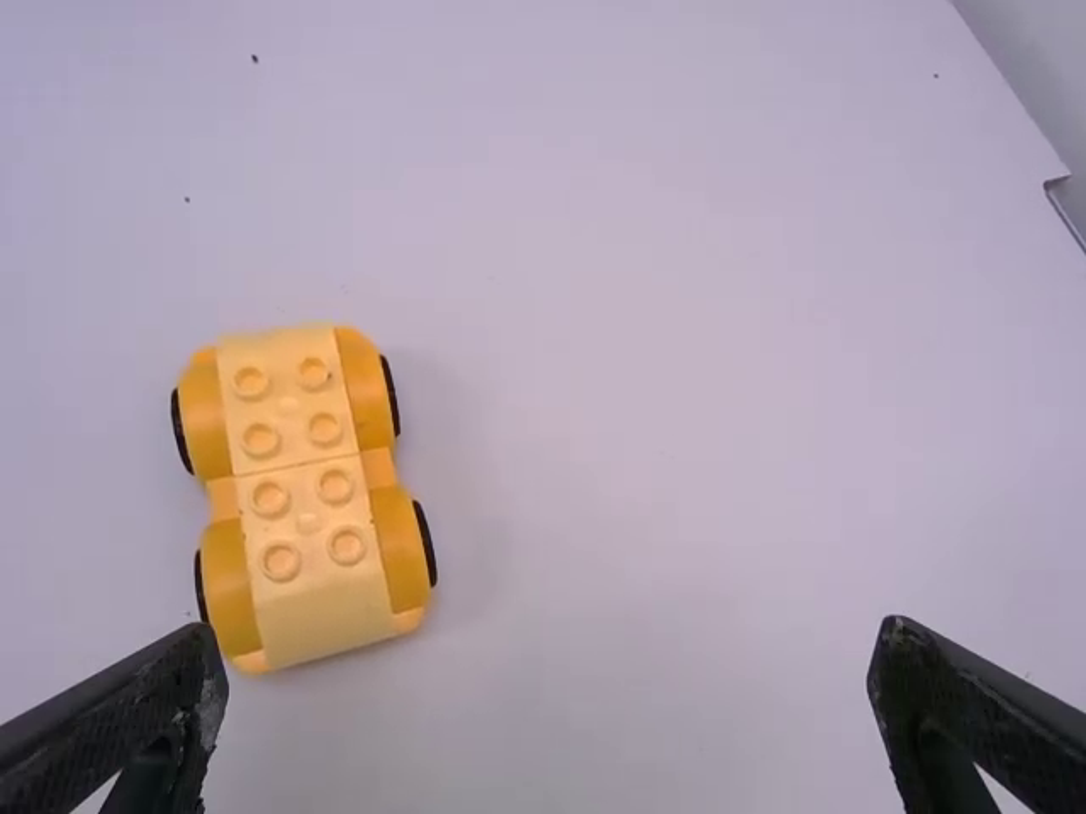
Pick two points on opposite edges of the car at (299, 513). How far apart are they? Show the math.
True size ≈ 8.7 cm
Endpoints: (256, 335), (334, 653)
Size in the image = sqrt((334 - 256)^2 + (653 - 335)^2) = 327 px
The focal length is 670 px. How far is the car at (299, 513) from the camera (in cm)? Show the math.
Distance from the camera = focal length * true size / size in the image = 670 * 8.7 / 327 = 17.8 cm
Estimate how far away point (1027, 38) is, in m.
0.389
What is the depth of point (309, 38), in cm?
26.9
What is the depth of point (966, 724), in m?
0.074
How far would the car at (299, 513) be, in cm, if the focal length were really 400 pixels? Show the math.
Distance from the camera = focal length * true size / size in the image = 400 * 8.7 / 327 = 10.6 cm
